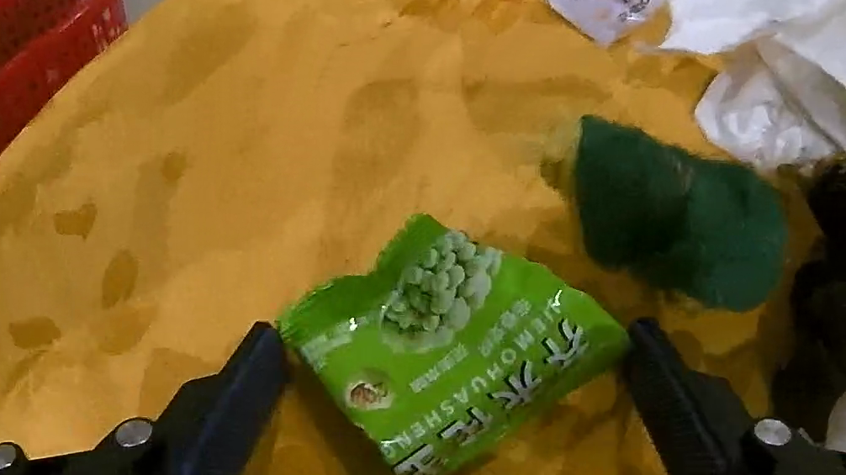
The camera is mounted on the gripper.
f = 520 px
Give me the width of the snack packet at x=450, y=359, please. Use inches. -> 2.0 inches
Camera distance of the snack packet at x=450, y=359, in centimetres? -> 10.1 centimetres
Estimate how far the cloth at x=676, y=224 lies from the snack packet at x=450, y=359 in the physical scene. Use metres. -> 0.058 metres
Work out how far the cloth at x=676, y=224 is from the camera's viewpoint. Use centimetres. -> 11.0 centimetres
